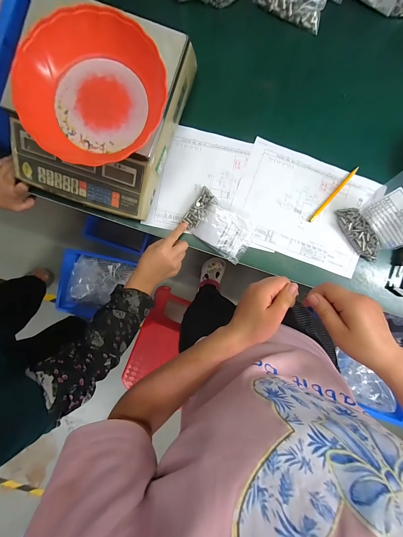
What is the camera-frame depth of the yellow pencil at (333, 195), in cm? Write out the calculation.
Edge pixels: (358, 167), (309, 221)
True span across the line of sight ≈ 15.6 cm
Span in pixels = sqrt((358 - 309)^2 + (221 - 167)^2) = 73 px
Focal length ≈ 230 px
Distance from the camera = focal length * true span / span in pixels = 230 * 15.6 / 73 = 49.2 cm
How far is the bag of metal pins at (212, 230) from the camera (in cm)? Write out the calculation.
Edge pixels: (191, 204), (247, 249)
True span across the line of sight ≈ 14.9 cm
Span in pixels = sqrt((247 - 191)^2 + (249 - 204)^2) = 72 px
Distance from the camera = focal length * true span / span in pixels = 230 * 14.9 / 72 = 47.6 cm
